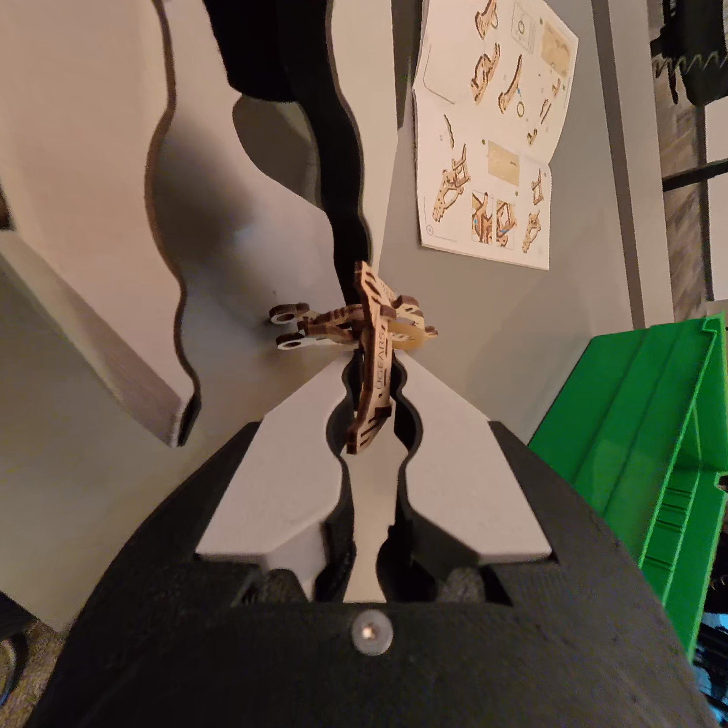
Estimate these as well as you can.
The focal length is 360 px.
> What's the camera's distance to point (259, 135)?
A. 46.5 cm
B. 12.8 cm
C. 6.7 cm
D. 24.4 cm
B. 12.8 cm
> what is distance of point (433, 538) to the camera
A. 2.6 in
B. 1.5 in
A. 2.6 in
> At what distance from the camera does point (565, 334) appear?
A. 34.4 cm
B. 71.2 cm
A. 34.4 cm
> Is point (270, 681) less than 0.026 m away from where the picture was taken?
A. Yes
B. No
B. No
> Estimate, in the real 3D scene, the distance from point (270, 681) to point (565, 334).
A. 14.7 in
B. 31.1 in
A. 14.7 in
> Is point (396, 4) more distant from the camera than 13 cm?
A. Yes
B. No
B. No
